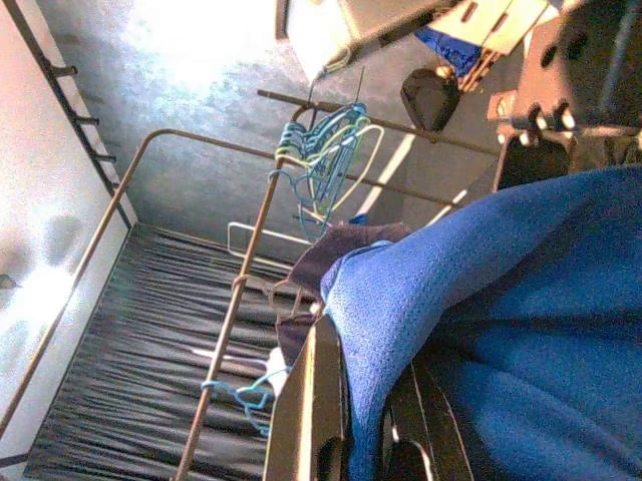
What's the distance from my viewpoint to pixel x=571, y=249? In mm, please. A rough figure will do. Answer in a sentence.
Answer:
I'd say 98 mm.
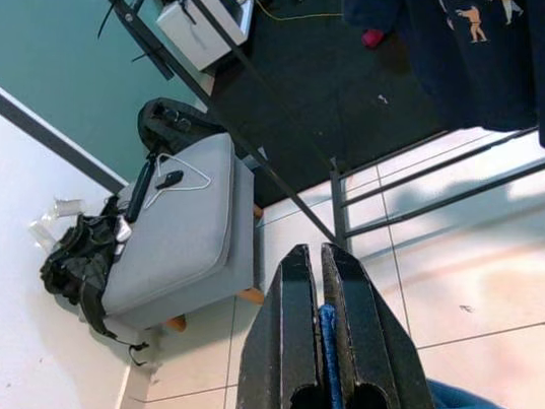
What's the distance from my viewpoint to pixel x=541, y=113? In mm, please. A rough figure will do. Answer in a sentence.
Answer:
I'd say 598 mm.
